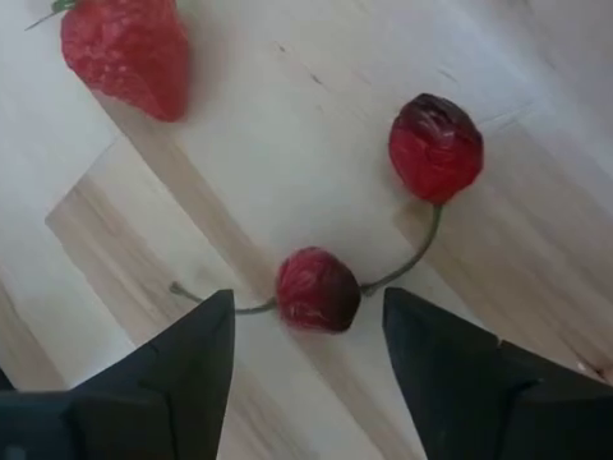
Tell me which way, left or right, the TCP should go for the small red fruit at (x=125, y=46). left
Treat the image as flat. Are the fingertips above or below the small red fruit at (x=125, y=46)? below
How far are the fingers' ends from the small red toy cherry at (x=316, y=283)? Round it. 1 centimetre
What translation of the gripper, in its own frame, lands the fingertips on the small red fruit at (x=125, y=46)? left 1.8 inches / up 2.5 inches / forward 0.5 inches
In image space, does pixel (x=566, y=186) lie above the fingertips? yes
